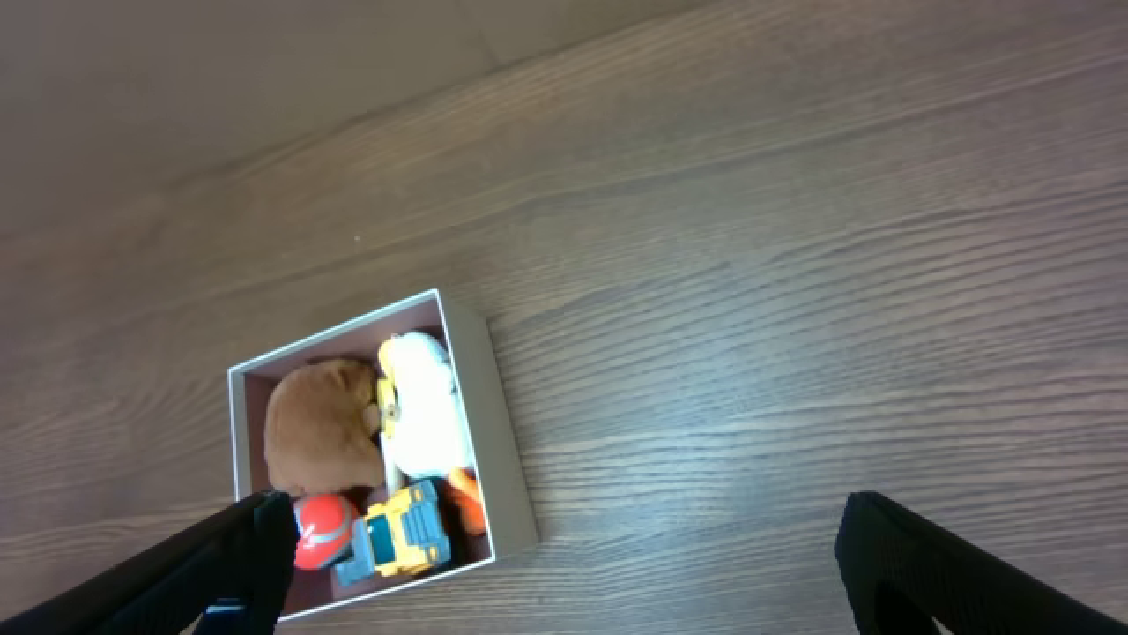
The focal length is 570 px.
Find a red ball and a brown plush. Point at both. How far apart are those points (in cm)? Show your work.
Red ball: at (323, 512), depth ≈ 42.5 cm
Brown plush: at (323, 415), depth ≈ 43.4 cm
Offset in the image plane ≈ 7.1 cm
Depth offset = 43.4 - 42.5 = 0.9 cm
Straight-line distance = sqrt(offset in the image plane^2 + depth offset^2) = sqrt(7.1^2 + 0.9^2) = 7.2 cm
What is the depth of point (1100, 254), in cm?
38.0
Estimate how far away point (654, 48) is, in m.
0.526
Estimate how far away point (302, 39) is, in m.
0.509
